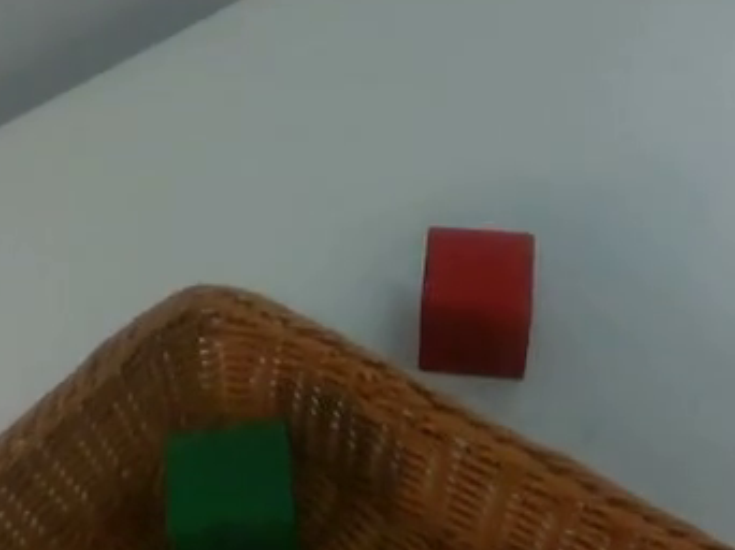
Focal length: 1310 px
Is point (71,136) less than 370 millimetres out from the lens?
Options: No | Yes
No
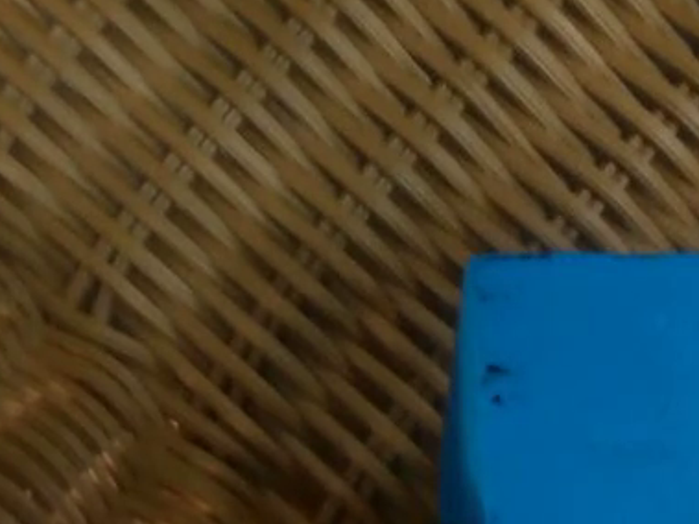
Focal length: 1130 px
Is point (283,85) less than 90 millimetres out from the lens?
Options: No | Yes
No
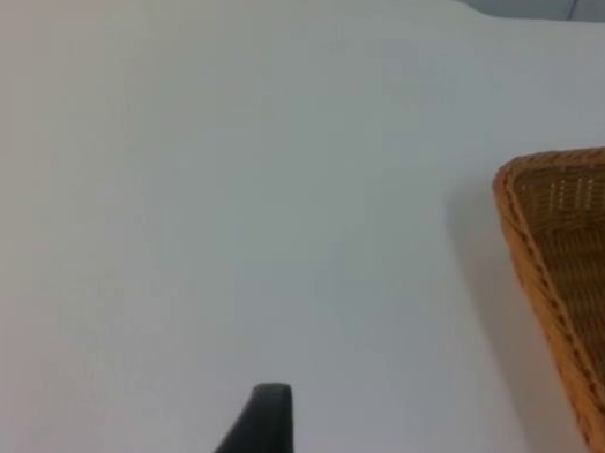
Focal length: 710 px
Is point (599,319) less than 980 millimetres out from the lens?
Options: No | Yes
Yes
